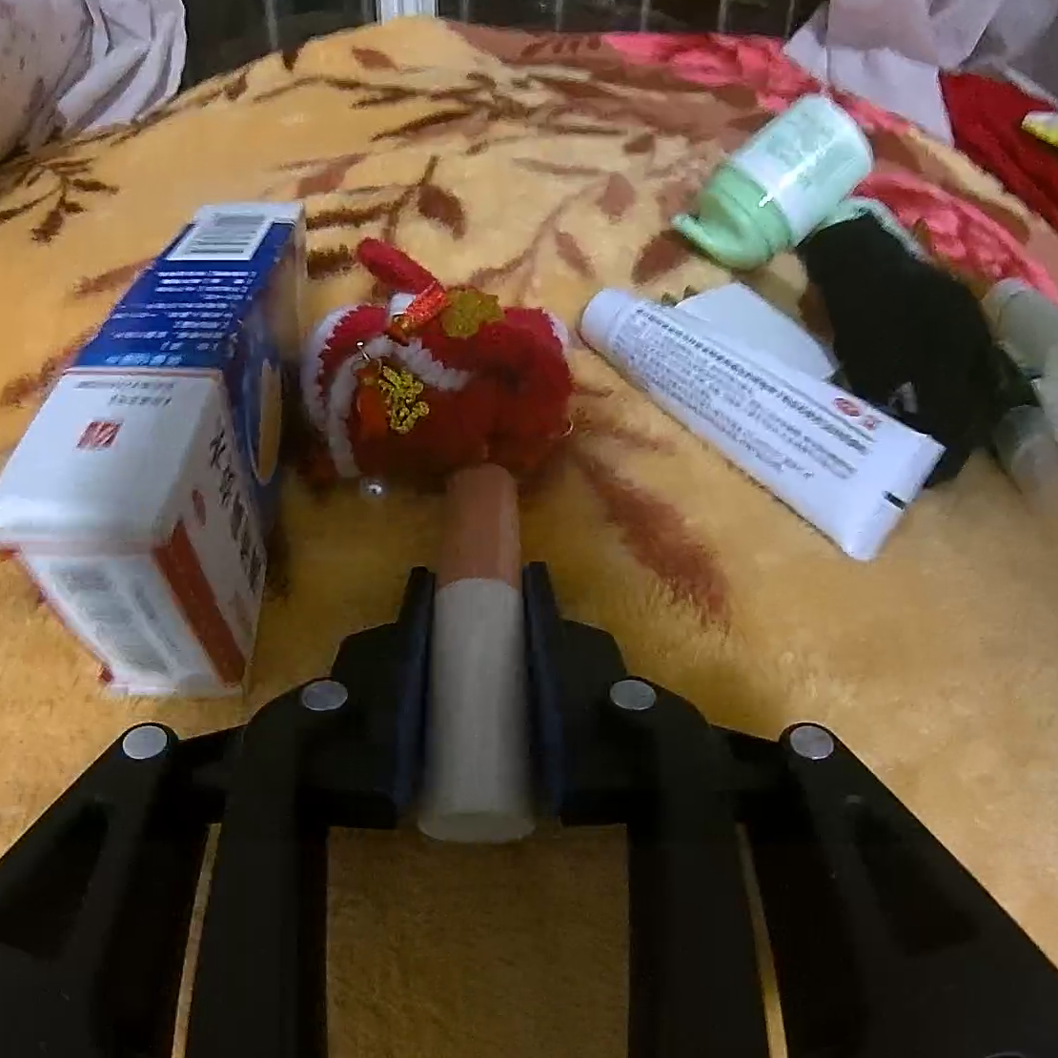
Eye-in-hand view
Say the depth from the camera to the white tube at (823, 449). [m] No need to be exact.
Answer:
0.13 meters
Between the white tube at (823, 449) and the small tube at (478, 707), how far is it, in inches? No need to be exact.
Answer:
4 inches
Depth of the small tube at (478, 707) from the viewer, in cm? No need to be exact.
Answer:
8 centimeters
